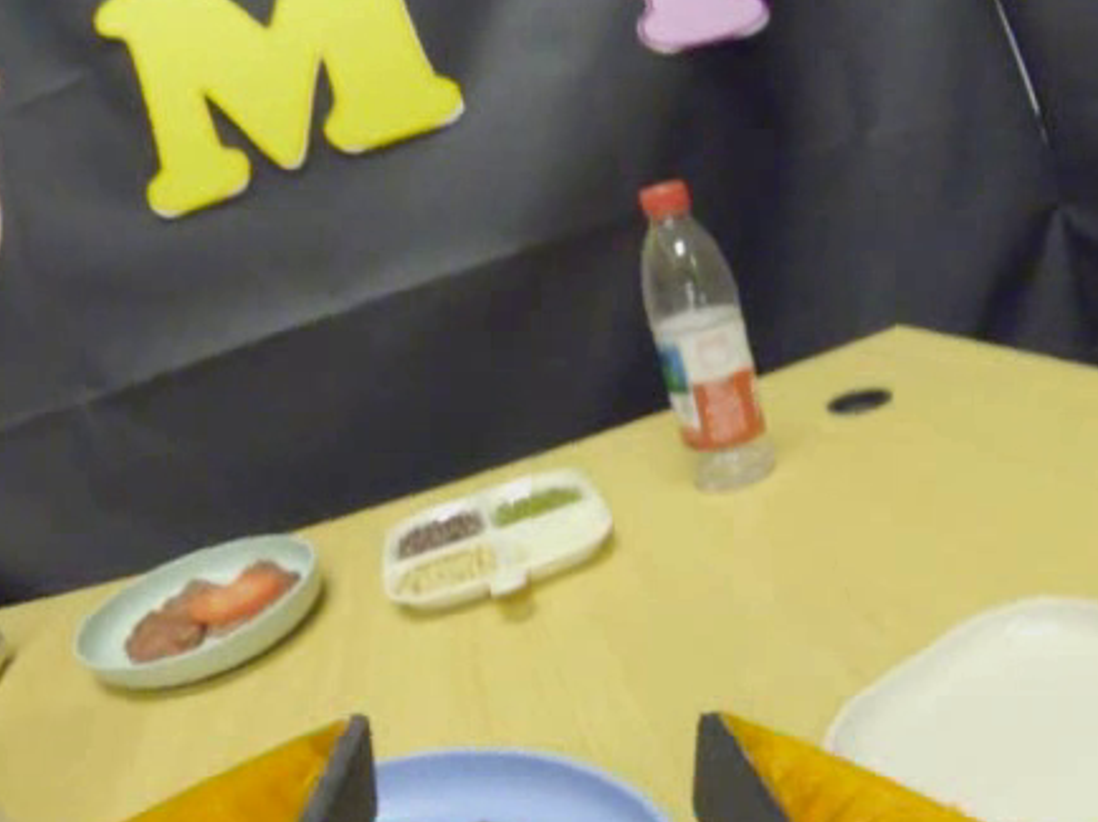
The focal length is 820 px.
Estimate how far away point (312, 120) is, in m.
0.793
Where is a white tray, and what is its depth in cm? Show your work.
Position in the image: (524, 550)
Endpoints: (383, 580), (606, 505)
Apparent span = √((606 − 383)² + (580 − 505)²) = 235 px
Actual span ≈ 16.7 cm
Depth = focal length × actual span ÷ apparent span = 820 × 16.7 ÷ 235 = 58.3 cm
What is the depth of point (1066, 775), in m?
0.199
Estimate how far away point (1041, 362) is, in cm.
60.2
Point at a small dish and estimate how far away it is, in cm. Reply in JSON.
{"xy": [211, 562], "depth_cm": 62.7}
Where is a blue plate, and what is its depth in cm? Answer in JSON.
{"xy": [547, 797], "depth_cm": 26.3}
